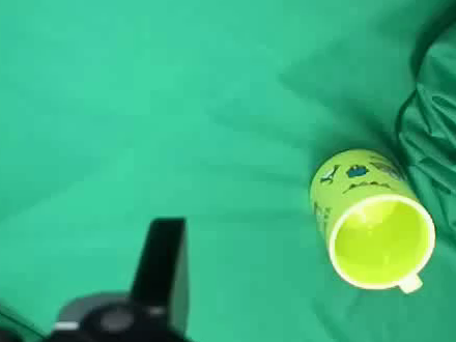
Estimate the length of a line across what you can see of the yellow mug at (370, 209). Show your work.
True size ≈ 12.1 cm
Edges: (350, 150), (397, 286)
Size in the image = √((397 - 350)² + (286 - 150)²) = 144 px
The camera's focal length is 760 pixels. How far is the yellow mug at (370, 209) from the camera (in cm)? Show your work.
Depth = focal length · true size / size in the image = 760 · 12.1 / 144 = 63.9 cm
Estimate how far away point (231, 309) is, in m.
0.726
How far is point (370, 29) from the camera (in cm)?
63.1
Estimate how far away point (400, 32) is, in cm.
63.5
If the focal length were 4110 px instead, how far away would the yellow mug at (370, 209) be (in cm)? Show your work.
Depth = focal length · true size / size in the image = 4110 · 12.1 / 144 = 345.4 cm
